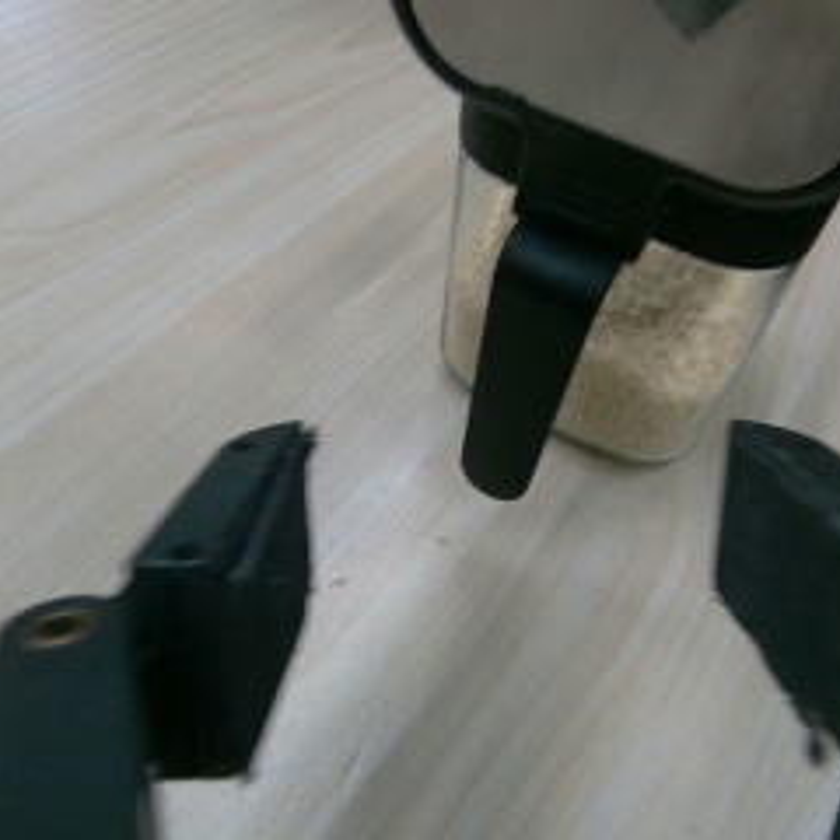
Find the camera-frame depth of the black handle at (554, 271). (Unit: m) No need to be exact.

0.13

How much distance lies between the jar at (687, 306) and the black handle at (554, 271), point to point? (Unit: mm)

39

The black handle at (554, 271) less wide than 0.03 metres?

Yes.

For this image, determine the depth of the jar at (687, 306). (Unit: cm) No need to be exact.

15

